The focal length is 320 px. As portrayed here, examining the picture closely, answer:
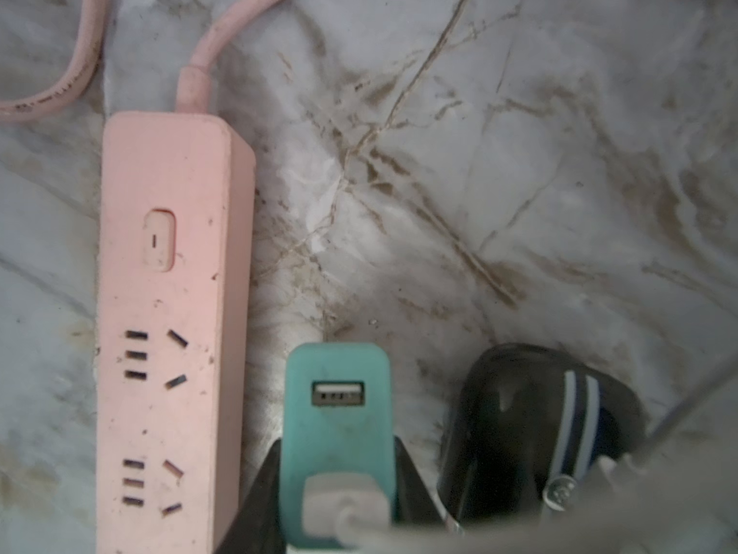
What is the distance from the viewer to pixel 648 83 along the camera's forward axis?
4.86 inches

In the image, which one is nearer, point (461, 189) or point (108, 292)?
point (108, 292)

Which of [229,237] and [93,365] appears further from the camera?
[93,365]

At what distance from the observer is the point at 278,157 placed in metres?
0.123

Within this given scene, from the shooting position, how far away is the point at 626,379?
134 millimetres

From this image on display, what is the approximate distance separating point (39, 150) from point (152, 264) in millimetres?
85

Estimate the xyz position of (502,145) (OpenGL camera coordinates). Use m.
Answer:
(0.048, 0.045, -0.124)

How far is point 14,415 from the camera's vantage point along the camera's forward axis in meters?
0.132

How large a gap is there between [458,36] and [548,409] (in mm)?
121

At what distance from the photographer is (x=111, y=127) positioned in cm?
9.4

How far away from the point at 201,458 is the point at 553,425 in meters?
0.112

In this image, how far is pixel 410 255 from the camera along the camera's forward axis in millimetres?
128

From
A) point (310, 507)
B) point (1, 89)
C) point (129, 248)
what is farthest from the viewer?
point (1, 89)

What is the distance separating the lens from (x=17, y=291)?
12.6 centimetres

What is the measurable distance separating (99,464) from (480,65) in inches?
7.49

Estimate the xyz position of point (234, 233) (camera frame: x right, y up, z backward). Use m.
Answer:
(-0.044, 0.013, -0.102)

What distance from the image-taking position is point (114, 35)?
0.384ft

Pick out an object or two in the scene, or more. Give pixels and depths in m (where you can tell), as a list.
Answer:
- pink cord (194, 78)
- teal charger (340, 425)
- white lead (341, 509)
- pink strip (177, 334): 0.101 m
